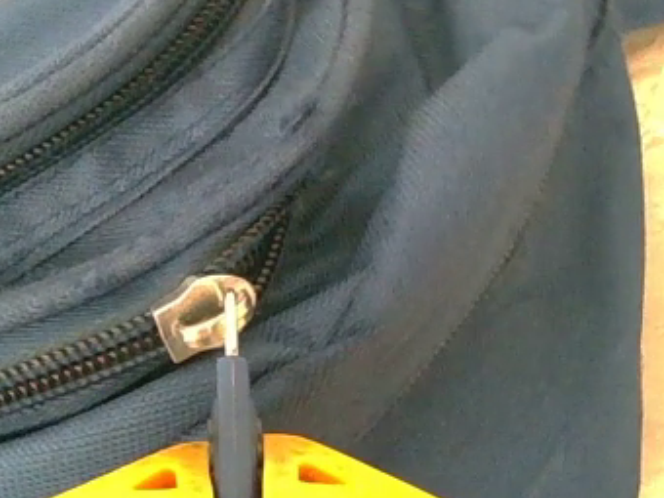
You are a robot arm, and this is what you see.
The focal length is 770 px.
> Advance the TCP 10 millimetres along its approach direction: would it remain short of the silver slider @ (202, 317)?
yes
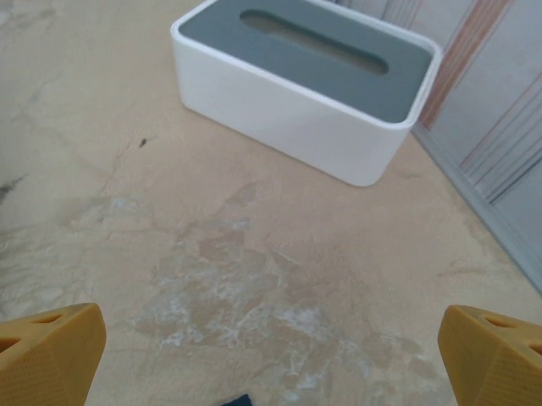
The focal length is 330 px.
> Advance the TCP 360 millimetres along its approach direction: would it remain short of the white box @ (305, 85)?
no
